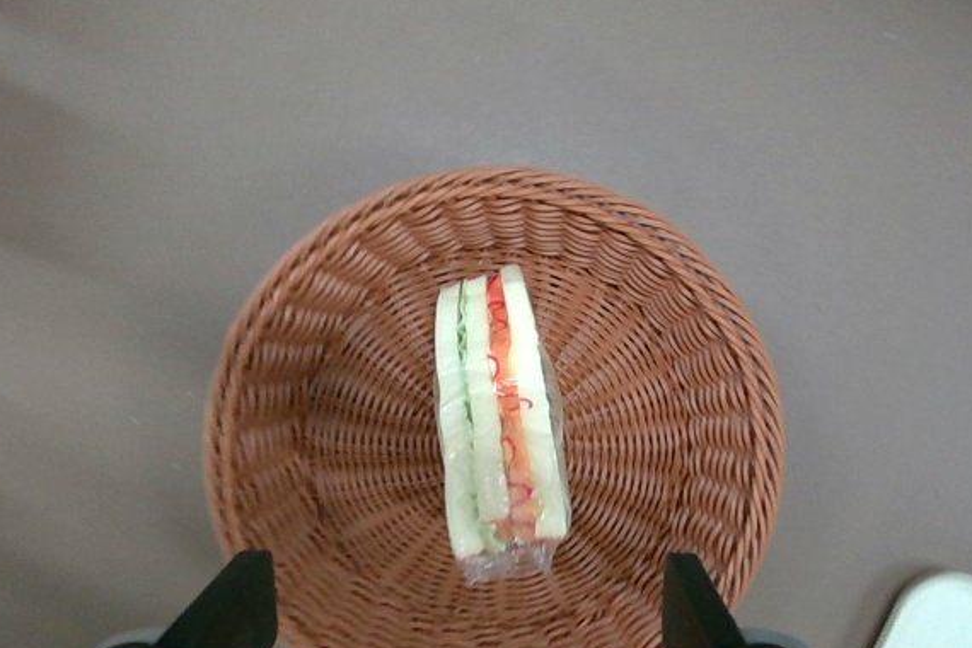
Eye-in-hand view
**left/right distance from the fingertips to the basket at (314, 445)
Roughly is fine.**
10 centimetres to the left.

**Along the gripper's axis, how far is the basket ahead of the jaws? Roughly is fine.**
21 centimetres.

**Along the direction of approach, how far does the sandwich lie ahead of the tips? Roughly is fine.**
12 centimetres.

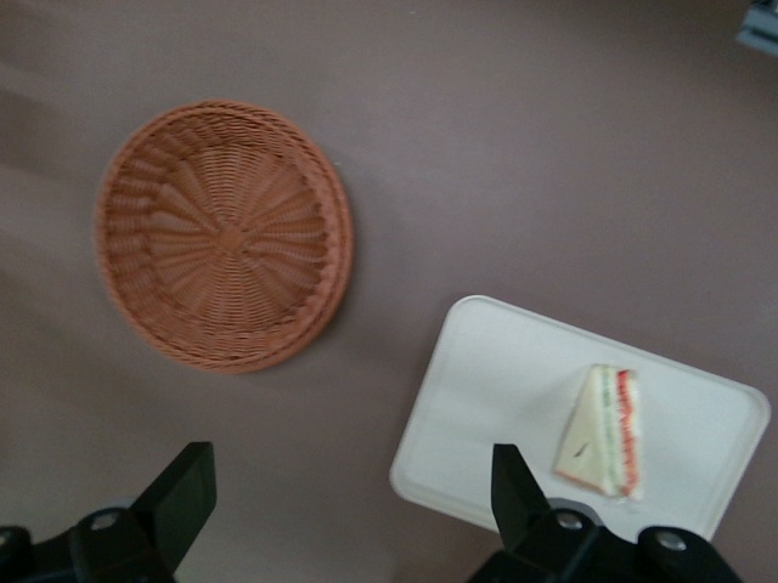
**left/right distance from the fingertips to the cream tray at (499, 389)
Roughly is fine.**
14 centimetres to the right.

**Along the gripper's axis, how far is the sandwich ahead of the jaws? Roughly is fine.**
33 centimetres.

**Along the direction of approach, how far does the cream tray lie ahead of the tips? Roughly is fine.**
37 centimetres.

